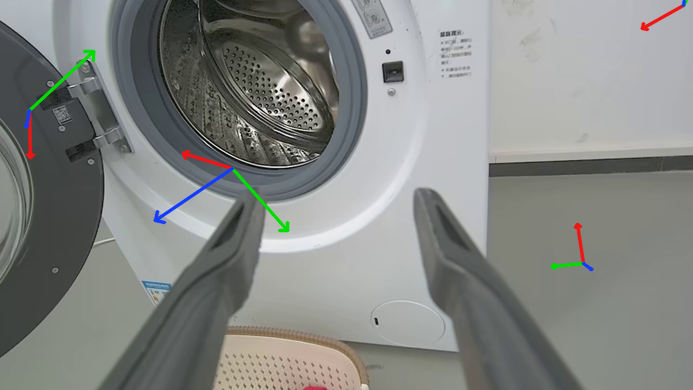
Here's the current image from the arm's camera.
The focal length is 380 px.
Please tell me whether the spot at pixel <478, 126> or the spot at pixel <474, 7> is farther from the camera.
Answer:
The spot at pixel <478, 126>
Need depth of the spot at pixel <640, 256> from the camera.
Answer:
76.3 cm
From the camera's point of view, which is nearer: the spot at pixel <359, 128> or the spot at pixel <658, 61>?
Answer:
The spot at pixel <359, 128>
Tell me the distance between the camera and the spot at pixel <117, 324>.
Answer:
82.4 cm
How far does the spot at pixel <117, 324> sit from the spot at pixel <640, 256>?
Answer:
111.6 cm
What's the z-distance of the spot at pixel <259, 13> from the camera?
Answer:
75.6 cm
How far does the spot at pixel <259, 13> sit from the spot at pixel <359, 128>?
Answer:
46.4 cm
